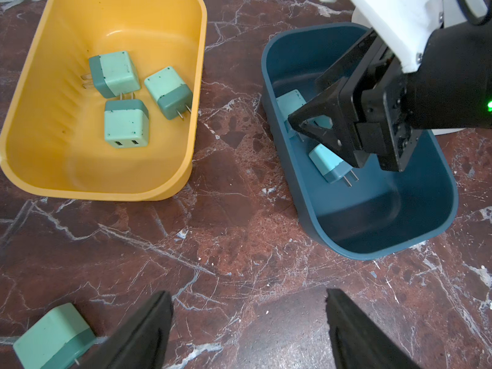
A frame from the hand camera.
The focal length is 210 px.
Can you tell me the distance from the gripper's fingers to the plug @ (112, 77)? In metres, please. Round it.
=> The separation between the fingertips and the plug @ (112, 77) measures 0.27 meters.
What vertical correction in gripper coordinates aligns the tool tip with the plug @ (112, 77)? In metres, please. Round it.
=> The gripper's vertical error to the plug @ (112, 77), expressed in its own frame, is 0.08 meters up.
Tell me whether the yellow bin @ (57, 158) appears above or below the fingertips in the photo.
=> In the photo, the yellow bin @ (57, 158) is above the fingertips.
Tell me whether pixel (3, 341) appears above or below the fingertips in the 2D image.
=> Pixel (3, 341) appears below the fingertips in the 2D image.
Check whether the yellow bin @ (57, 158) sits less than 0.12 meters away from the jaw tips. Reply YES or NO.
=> NO
